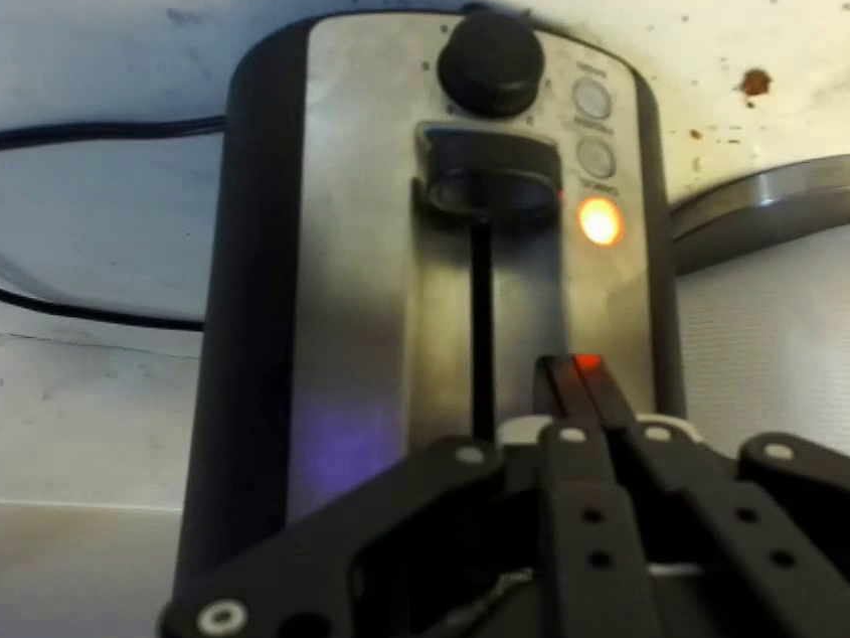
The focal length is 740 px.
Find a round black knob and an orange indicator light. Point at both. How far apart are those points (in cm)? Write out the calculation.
Round black knob: at (490, 64), depth: about 20.1 cm
Orange indicator light: at (600, 220), depth: about 21.0 cm
Offset across the image: about 5.2 cm
Depth offset = 21.0 - 20.1 = 0.9 cm
Total distance = sqrt(offset across the image^2 + depth offset^2) = sqrt(5.2^2 + 0.9^2) = 5.3 cm
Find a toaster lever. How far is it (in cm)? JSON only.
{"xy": [493, 172], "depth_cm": 19.2}
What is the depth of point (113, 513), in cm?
48.7
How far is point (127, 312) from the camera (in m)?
0.458
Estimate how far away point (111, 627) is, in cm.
46.7
